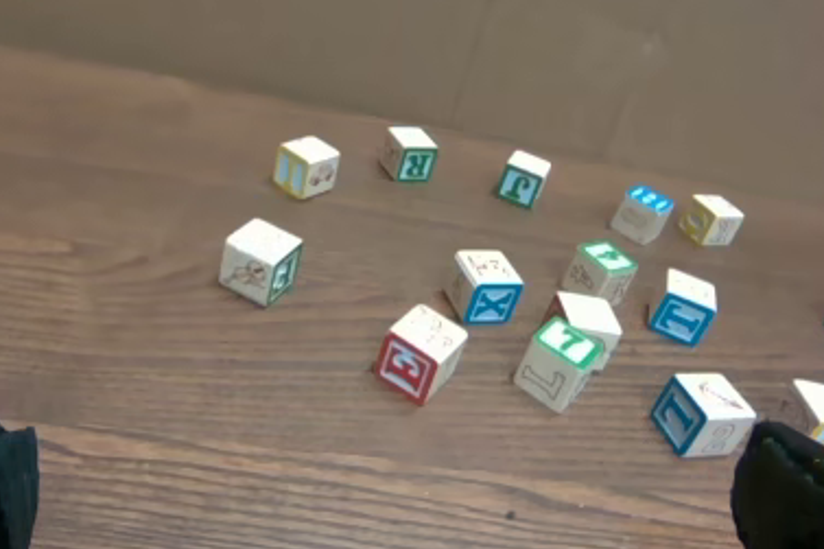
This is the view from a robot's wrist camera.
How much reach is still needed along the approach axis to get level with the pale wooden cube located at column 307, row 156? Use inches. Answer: 14.1 inches
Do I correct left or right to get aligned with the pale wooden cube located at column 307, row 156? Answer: left
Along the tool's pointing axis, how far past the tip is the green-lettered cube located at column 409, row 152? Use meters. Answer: 0.409 meters
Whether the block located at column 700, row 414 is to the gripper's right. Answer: yep
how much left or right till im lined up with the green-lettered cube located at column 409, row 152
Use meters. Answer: right 0.035 meters
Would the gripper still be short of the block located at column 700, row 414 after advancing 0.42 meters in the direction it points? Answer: nope
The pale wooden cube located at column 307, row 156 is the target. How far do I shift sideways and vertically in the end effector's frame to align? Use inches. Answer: left 1.4 inches and down 3.9 inches
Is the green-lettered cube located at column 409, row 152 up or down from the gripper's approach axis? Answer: down
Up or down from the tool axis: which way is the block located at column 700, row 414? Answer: down
